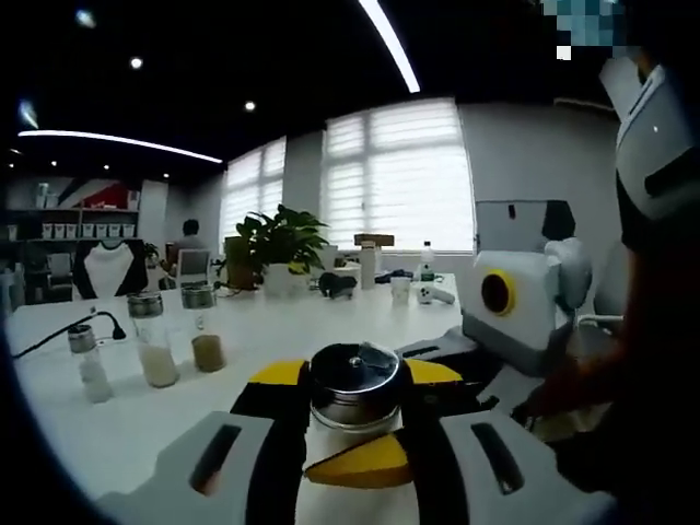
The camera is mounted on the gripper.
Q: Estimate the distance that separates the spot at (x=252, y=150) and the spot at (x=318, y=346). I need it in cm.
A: 395 centimetres.
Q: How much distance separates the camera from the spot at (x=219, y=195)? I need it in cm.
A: 372 centimetres.
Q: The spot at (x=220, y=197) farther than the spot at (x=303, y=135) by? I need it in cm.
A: 92 centimetres.
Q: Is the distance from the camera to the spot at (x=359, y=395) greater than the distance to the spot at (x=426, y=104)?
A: No.
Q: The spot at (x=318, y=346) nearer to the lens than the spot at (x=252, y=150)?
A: Yes.
